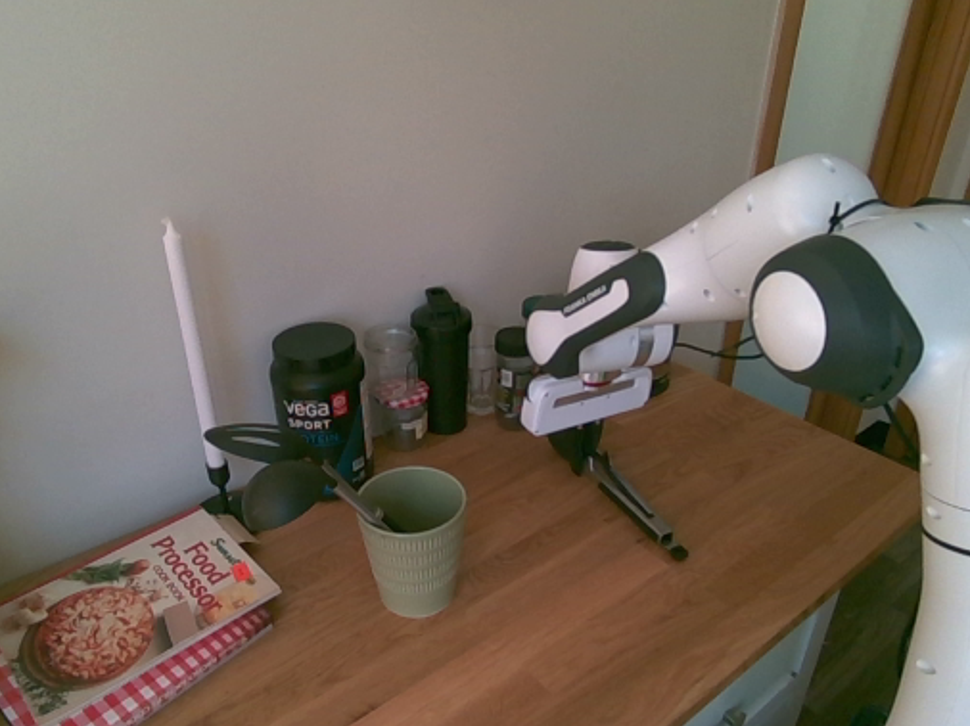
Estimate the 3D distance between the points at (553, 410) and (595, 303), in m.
0.27
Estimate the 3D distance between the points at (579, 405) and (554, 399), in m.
0.04
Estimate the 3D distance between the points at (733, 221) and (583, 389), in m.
0.43
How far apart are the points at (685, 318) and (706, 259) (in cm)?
7.1
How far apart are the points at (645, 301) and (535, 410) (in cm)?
32.2
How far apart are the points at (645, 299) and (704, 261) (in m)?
0.07
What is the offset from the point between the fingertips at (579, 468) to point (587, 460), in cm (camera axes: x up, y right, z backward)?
1.2, 1.0, 1.0
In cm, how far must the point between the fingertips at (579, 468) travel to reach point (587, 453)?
2.9
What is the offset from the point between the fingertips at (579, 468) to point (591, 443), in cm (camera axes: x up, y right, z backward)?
3.9, 1.2, 2.9
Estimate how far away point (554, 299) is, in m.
0.85
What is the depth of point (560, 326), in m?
0.83
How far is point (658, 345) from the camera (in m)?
0.88
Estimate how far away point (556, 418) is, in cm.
102.4
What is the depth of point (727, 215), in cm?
62.8
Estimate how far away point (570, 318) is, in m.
0.82
